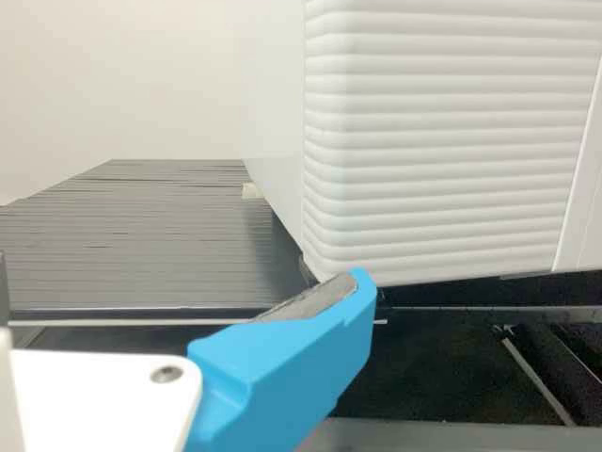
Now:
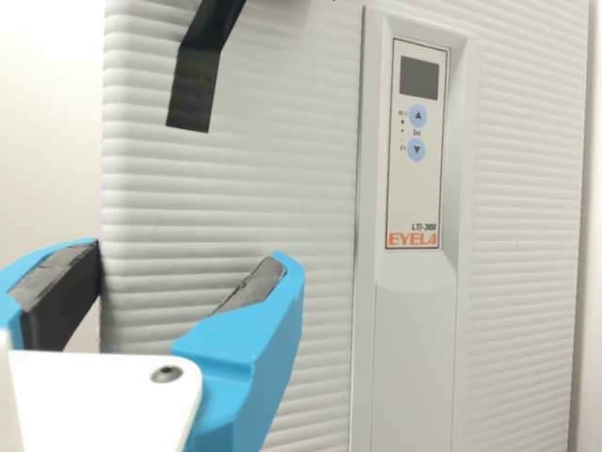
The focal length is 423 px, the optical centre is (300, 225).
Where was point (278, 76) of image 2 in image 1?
out of view
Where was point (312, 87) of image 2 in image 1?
out of view
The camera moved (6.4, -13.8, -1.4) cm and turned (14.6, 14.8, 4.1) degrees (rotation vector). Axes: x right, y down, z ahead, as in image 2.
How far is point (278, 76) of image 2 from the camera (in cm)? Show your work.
In image 1: out of view, so can't triangulate
Estimated depth ~ 12.7 cm
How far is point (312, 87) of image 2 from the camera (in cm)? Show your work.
In image 1: out of view, so can't triangulate
Estimated depth ~ 13.1 cm
